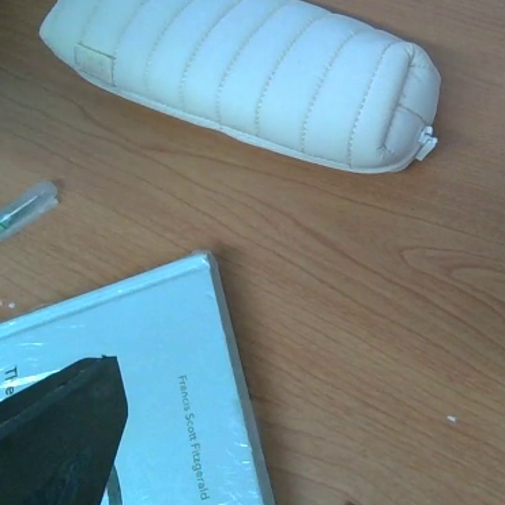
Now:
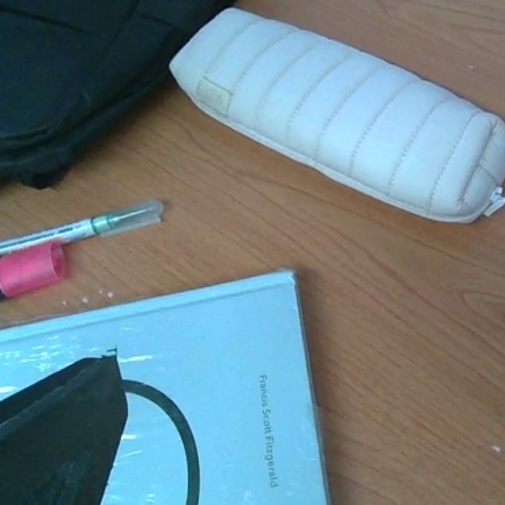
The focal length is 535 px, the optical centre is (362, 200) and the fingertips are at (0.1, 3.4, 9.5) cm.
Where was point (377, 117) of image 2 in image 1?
[279, 64]
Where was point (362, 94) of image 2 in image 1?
[261, 39]
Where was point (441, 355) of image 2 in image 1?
[383, 323]
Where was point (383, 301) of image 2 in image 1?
[314, 271]
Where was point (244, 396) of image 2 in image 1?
[163, 402]
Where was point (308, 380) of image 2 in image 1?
[235, 373]
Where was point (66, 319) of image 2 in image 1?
out of view
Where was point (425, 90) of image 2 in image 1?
[333, 25]
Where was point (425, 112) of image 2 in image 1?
[333, 50]
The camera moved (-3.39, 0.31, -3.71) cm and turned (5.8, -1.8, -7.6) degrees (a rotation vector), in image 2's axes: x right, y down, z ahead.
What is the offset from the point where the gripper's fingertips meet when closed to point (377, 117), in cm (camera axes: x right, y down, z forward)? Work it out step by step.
Match in image 1: (279, 64)
Lens distortion: small
Corrected for the turn = (279, 64) rotated by (-5.8, 1.8, 7.6) degrees = (312, 112)
Parallax in x = 312 - 377 = -65 px
Pixels from centre = 312 - 362 = -50 px
Depth = (focal length * move right - pixels from centre * move ahead) / parallax = (535 * (-3.39) - (-50) * (-3.71)) / (-65) = (-1813.65 - 185.5) / (-65) = -1999.15 / (-65) = 30.8 cm
Right of the camera = (x - centre x) * depth / focal length = (377 - 362) * 30.8 / 535 = 0.9 cm
Down from the camera = (y - centre y) * depth / focal length = (117 - 200) * 30.8 / 535 = -4.8 cm
Offset = (right, down, depth) - fingertips = (0.9, -4.8, 30.8) - (0.1, 3.4, 9.5) = (0.8, -8.2, 21.3) cm
Between the fingers? no
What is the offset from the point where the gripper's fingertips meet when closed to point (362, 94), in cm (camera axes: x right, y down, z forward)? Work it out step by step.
Match in image 1: (261, 39)
Lens distortion: small
Corrected for the turn = (261, 39) rotated by (-5.8, 1.8, 7.6) degrees = (299, 87)
Parallax in x = 299 - 362 = -63 px
Pixels from centre = 299 - 362 = -63 px
Depth = (focal length * move right - pixels from centre * move ahead) / parallax = (535 * (-3.39) - (-63) * (-3.71)) / (-63) = (-1813.65 - 233.73) / (-63) = -2047.38 / (-63) = 32.5 cm
Right of the camera = (x - centre x) * depth / focal length = (362 - 362) * 32.5 / 535 = 0.0 cm
Down from the camera = (y - centre y) * depth / focal length = (94 - 200) * 32.5 / 535 = -6.4 cm
Offset = (right, down, depth) - fingertips = (0.0, -6.4, 32.5) - (0.1, 3.4, 9.5) = (-0.1, -9.8, 23.0) cm
Between the fingers? no
